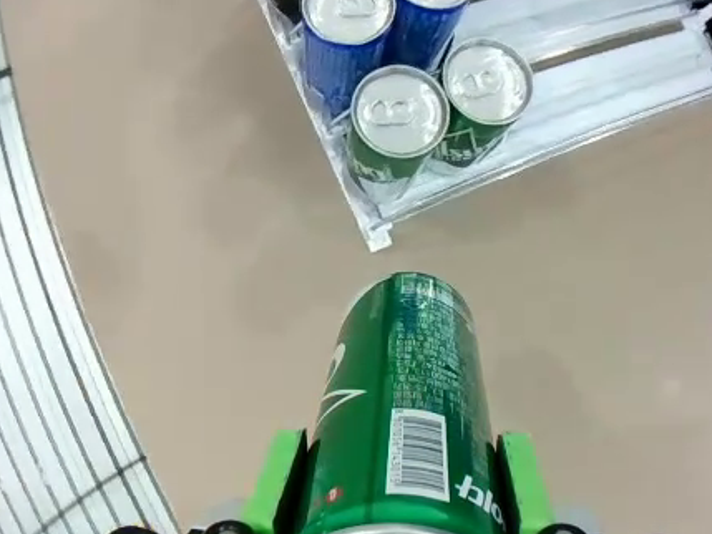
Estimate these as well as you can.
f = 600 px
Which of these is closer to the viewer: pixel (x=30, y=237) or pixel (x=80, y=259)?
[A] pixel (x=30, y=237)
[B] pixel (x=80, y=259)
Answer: [B] pixel (x=80, y=259)
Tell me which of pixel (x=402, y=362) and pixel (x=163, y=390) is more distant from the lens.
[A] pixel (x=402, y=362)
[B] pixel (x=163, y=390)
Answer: [B] pixel (x=163, y=390)
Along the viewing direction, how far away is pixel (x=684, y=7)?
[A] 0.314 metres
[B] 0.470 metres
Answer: [B] 0.470 metres
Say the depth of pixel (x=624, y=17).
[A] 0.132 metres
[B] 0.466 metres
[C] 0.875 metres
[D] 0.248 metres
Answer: [B] 0.466 metres
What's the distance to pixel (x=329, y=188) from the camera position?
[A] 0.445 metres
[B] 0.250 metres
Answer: [A] 0.445 metres
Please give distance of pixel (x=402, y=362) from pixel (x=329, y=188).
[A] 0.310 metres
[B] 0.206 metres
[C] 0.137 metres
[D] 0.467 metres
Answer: [A] 0.310 metres
